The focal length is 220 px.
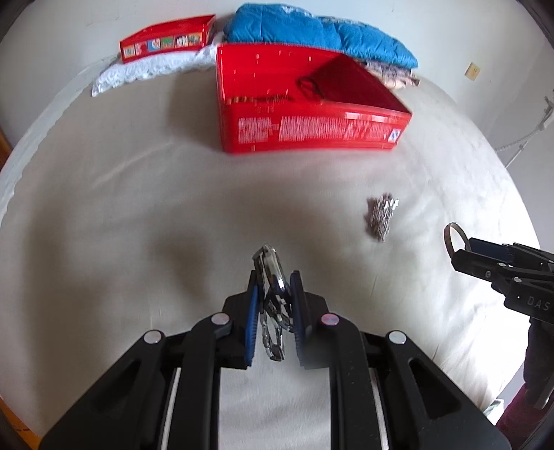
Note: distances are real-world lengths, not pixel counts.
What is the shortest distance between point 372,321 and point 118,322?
0.22 m

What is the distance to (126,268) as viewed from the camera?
16.0cm

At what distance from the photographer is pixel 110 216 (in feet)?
0.59

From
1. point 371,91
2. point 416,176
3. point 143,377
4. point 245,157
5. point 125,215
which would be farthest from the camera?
point 371,91

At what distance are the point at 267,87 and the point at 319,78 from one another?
0.12 m

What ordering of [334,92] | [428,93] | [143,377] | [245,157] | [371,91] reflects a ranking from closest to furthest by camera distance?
[143,377]
[245,157]
[371,91]
[334,92]
[428,93]

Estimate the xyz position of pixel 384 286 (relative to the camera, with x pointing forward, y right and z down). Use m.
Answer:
(0.184, 0.100, 0.058)

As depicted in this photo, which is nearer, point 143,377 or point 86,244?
point 143,377

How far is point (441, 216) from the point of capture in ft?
0.78

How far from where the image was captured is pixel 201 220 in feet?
0.63

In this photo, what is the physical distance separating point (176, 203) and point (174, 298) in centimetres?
9.1

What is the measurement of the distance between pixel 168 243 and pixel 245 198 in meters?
0.08

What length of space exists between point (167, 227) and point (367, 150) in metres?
0.26

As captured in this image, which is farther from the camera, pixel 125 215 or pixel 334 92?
pixel 334 92

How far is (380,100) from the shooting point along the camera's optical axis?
282mm

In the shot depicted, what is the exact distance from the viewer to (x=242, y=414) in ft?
0.40

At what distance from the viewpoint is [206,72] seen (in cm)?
34.0

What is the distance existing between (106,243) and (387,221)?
288 millimetres

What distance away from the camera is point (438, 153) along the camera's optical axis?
1.023ft

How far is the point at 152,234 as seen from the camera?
0.18 meters

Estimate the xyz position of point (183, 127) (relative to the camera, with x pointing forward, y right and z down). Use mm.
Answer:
(252, -122, -129)

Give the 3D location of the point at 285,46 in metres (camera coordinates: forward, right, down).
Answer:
(0.305, 0.017, -0.323)

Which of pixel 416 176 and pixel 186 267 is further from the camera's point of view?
pixel 416 176
